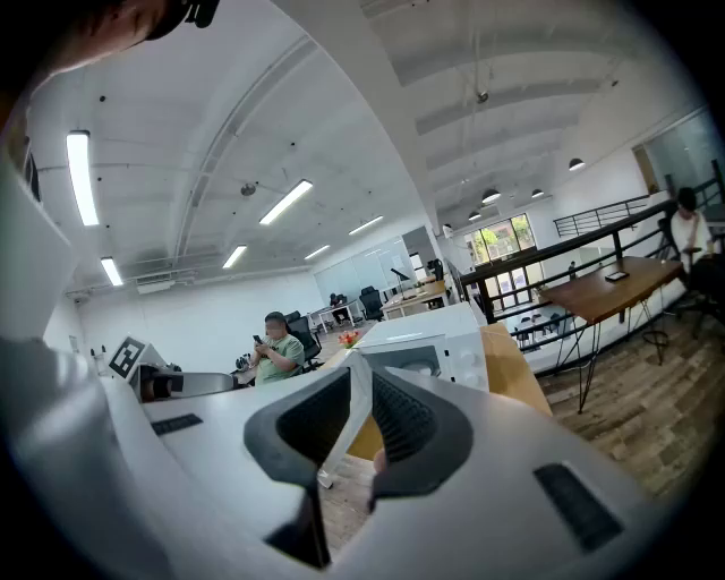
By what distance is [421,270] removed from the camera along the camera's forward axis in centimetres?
522.6

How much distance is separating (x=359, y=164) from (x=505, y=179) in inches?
181.08

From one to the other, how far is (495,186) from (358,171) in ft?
15.00

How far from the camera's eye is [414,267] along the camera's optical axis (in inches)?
207.90

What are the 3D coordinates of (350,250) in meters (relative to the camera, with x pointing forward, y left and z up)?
(5.893, 0.450, 1.228)

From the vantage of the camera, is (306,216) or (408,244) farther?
(408,244)

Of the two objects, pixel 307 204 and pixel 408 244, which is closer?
pixel 307 204

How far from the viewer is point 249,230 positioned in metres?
3.81

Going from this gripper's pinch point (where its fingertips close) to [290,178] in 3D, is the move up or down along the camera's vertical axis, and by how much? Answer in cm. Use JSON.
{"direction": "up", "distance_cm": 210.0}

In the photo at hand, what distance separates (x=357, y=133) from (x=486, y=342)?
3275 mm

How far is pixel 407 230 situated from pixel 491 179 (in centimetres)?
310.1

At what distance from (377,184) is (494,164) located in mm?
3337

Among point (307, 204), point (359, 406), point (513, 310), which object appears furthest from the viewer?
point (307, 204)

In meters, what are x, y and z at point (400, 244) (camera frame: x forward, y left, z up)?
(5.348, -1.183, 1.348)

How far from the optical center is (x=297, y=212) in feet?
12.91

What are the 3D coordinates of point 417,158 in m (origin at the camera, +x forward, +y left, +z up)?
(1.336, -0.499, 1.187)

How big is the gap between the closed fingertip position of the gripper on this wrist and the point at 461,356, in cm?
46.2

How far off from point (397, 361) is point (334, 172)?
3.60 m

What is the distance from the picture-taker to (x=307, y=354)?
2531 millimetres

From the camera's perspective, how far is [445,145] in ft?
9.08

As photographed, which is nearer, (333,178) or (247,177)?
(247,177)

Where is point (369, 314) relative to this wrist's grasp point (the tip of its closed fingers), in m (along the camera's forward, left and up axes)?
(3.865, -0.155, -0.609)

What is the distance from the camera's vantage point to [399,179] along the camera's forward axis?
385.8 cm

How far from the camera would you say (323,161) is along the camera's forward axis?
8.845ft

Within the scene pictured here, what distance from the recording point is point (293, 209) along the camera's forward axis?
12.312 feet

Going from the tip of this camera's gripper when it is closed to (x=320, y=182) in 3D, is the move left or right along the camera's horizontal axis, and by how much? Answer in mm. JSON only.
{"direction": "left", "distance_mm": 905}

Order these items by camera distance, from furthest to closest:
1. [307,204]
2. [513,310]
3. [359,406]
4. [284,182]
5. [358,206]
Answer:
[358,206] > [307,204] > [284,182] > [513,310] > [359,406]
